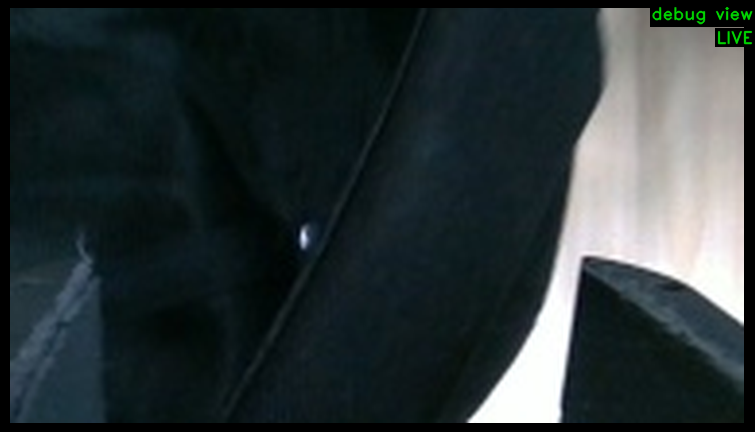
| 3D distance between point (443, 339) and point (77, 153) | 14cm |
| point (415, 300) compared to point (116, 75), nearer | point (415, 300) |
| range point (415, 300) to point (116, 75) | 15cm |
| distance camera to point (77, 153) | 21cm |
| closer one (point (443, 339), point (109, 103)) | point (443, 339) |
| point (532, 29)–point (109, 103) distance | 14cm |
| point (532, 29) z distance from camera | 11cm |
